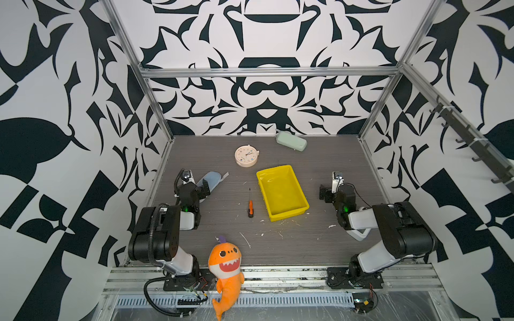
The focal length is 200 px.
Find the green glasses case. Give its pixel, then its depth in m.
(285, 138), 1.193 m
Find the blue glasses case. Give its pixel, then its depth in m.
(213, 178), 1.018 m
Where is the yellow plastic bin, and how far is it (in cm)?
(284, 197), 98.7 cm
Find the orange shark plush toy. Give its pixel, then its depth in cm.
(224, 261), 71.3 cm
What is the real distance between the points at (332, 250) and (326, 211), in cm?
16.9
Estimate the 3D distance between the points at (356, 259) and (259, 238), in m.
0.37
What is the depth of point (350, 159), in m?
1.13
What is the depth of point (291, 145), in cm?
117.2
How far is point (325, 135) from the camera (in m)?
1.28
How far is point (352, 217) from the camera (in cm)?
68.3
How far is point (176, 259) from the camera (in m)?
0.55
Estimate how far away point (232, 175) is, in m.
1.05
